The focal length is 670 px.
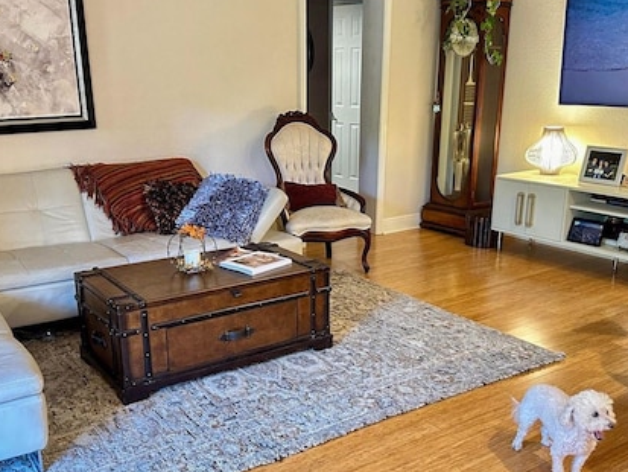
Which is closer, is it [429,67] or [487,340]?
[487,340]

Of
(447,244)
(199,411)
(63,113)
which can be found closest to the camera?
(199,411)

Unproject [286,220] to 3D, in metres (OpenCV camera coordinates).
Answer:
(-0.18, -0.10, 4.40)

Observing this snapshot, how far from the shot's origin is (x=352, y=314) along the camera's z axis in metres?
3.83

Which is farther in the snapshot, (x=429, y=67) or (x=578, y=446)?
(x=429, y=67)

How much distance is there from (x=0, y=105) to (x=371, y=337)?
2566mm

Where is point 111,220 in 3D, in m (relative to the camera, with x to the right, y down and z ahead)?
(-1.23, -0.09, 4.04)

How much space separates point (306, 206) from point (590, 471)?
2.81 meters

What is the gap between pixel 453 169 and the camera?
5807mm

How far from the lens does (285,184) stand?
4.81 metres

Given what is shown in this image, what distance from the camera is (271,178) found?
5157mm

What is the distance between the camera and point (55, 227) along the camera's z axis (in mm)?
3914

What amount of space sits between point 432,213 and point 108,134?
2881 millimetres

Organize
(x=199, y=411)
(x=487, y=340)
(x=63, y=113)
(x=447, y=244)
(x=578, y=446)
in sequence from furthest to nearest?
(x=447, y=244) > (x=63, y=113) > (x=487, y=340) > (x=199, y=411) > (x=578, y=446)

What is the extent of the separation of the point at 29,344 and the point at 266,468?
1731mm

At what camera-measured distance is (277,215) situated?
13.3 ft

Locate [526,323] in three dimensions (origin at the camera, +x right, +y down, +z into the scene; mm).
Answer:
(1194, 493, 3727)

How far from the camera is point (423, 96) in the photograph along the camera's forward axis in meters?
5.85

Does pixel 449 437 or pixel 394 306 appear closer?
pixel 449 437

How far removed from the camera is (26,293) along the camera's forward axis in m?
3.32

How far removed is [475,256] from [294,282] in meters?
2.40

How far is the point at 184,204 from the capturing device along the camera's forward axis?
4126 mm

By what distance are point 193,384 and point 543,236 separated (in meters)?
3.04
